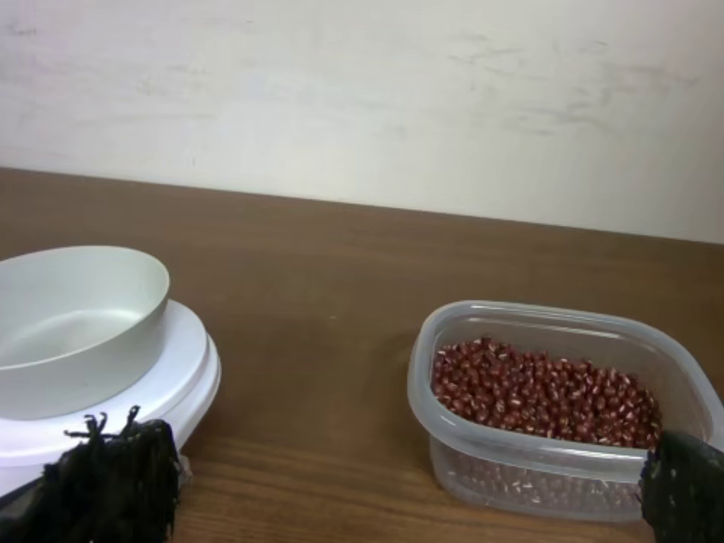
For the bowl at 52,331, what's the left/right correction for the gripper in cm?
23.4 centimeters left.
how much further does the gripper need to advance to be level with the bowl at 52,331
[cm]
19.1 centimeters.
